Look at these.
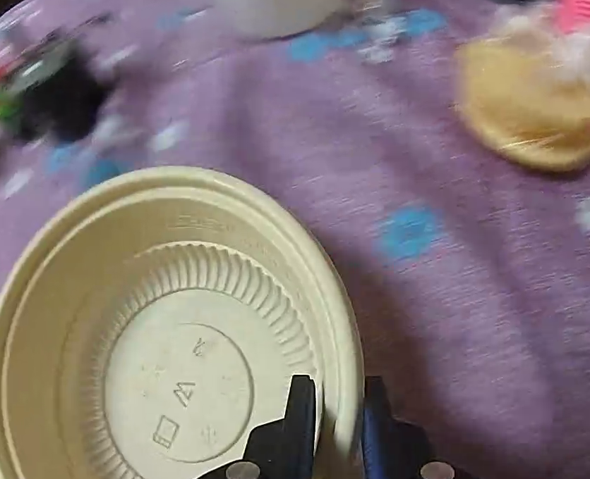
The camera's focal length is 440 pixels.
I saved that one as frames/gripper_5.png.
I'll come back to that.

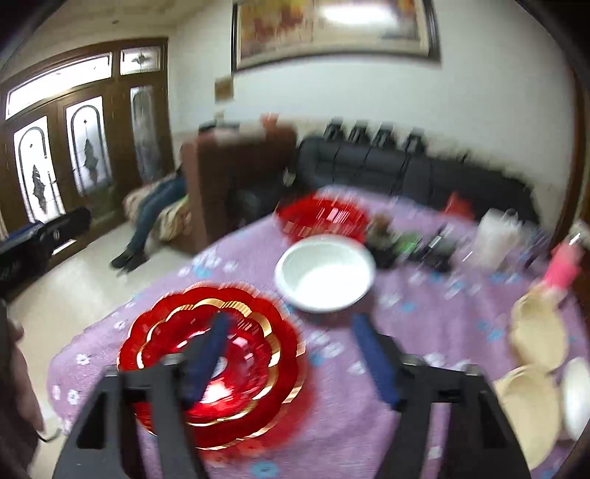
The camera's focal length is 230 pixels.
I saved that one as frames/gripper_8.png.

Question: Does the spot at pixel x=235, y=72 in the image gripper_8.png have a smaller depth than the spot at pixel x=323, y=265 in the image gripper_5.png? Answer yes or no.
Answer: no

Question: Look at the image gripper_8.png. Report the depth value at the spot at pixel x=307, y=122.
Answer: 1664 millimetres

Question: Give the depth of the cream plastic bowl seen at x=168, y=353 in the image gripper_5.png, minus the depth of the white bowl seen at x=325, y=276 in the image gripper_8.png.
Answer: -174 millimetres

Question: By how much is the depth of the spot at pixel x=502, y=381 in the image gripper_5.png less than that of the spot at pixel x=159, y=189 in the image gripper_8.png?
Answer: 1534 millimetres

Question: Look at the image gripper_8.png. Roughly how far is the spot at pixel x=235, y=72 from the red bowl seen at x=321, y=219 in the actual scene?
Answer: 2230 millimetres

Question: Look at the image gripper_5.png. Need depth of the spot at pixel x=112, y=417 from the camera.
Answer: 157 millimetres

